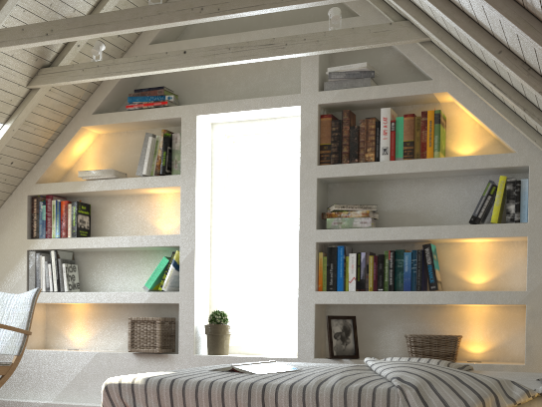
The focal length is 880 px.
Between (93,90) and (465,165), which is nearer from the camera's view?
(465,165)

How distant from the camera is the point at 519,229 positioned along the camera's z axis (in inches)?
169

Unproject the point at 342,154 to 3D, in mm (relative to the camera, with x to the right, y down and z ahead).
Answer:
(364, -246, 4674)

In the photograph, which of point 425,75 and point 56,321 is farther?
point 56,321

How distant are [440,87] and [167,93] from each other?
5.02 ft

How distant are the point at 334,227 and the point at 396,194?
1.26ft

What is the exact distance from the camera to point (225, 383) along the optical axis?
2731 millimetres

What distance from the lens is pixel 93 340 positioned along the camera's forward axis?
525 centimetres

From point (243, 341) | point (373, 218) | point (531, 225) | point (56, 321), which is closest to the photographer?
point (531, 225)

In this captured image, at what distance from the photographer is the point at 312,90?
4.74 m

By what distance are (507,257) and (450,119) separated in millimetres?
767

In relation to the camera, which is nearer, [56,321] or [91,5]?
[91,5]

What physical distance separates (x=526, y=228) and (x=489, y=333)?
0.57 metres

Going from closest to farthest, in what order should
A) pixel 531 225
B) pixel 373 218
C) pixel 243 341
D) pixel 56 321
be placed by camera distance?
pixel 531 225 < pixel 373 218 < pixel 243 341 < pixel 56 321

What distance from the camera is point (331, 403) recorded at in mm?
2580

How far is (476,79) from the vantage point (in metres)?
3.96

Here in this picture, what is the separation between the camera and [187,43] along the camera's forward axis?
5.04 meters

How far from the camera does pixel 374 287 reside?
178 inches

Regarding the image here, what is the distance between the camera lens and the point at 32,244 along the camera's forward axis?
5.24 m

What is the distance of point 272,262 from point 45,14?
1.81 meters

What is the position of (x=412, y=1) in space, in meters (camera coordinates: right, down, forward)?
(0.52, -0.73, 3.46)

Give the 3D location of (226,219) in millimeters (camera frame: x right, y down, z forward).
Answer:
(-259, 97, 5134)

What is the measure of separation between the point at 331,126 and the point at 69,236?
1.69m
